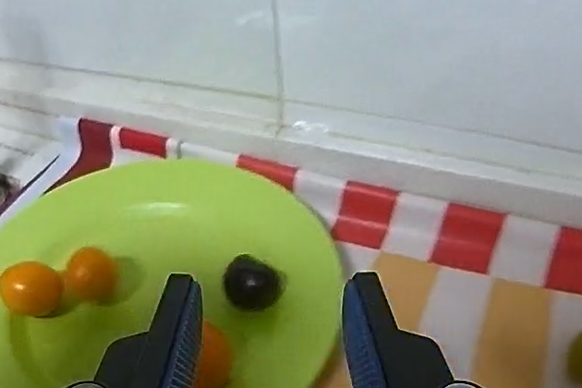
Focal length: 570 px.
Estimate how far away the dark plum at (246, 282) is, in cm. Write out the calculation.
True size ≈ 3.1 cm
Opposite edges: (223, 273), (279, 297)
Size in pixels = √((279 − 223)² + (297 − 273)²) = 61 px
Distance = focal length × true size ÷ size in pixels = 570 × 3.1 ÷ 61 = 29.0 cm
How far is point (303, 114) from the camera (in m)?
0.359
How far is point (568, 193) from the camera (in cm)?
29.6
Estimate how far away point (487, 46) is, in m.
0.286
